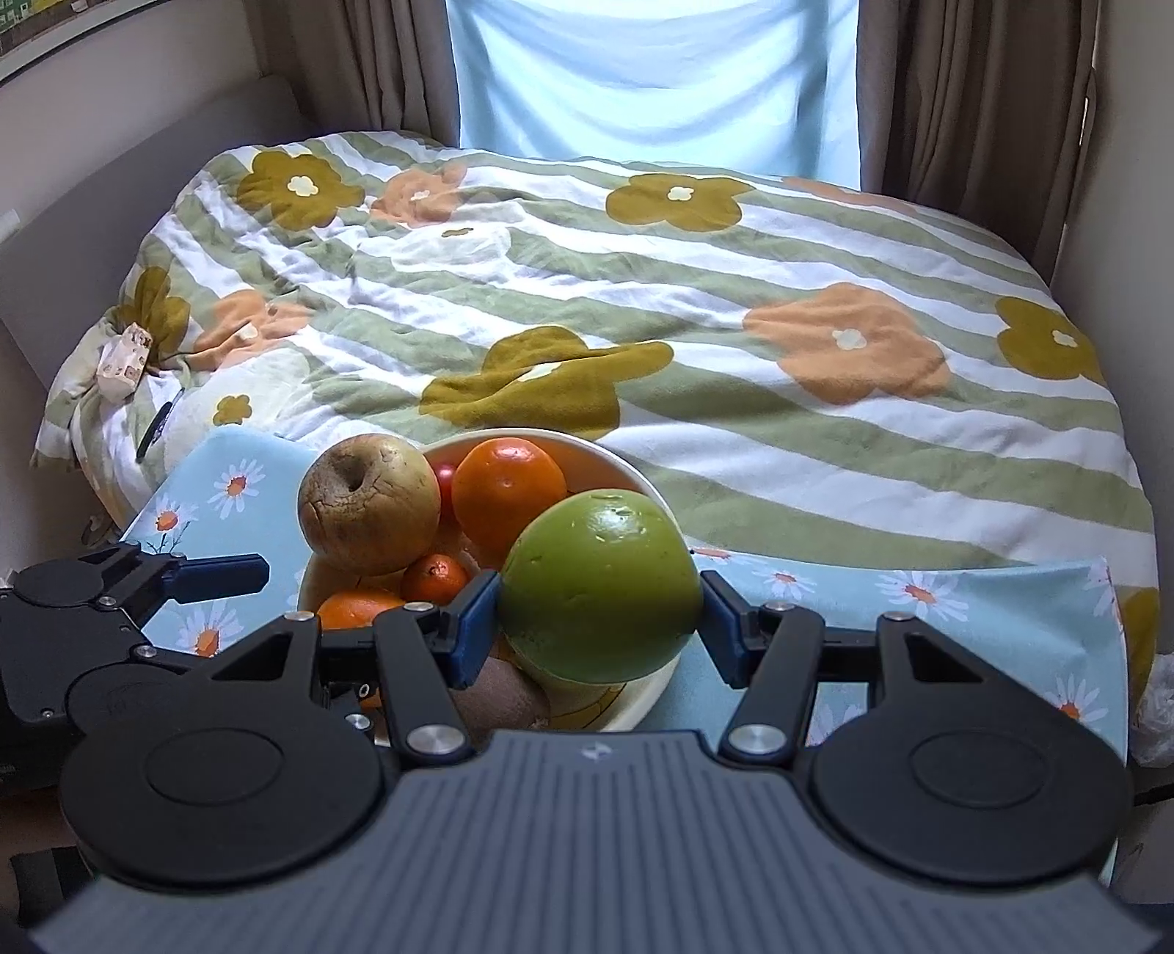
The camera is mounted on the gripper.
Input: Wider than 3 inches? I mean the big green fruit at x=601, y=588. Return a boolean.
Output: False
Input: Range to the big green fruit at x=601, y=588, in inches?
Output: 4.5 inches.
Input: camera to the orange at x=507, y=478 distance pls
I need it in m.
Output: 0.267 metres.
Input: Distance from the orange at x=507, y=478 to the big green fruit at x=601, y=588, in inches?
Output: 6.3 inches.
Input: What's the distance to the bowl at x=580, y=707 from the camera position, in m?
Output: 0.222 metres.
